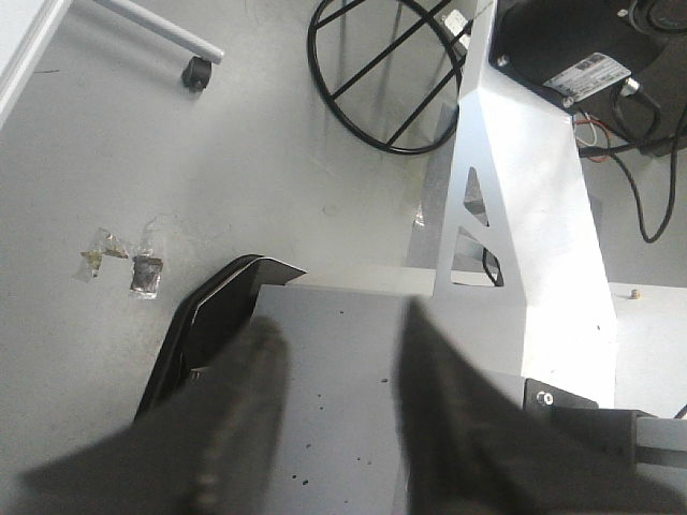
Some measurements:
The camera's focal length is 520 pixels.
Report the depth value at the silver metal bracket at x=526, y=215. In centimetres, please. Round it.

47 cm

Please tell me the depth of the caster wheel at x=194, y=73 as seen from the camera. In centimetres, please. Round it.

108 cm

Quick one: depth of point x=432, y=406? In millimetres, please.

93 mm

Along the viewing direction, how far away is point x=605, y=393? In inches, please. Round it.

21 in

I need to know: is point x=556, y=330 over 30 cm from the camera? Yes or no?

Yes

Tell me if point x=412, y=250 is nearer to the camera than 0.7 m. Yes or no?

No

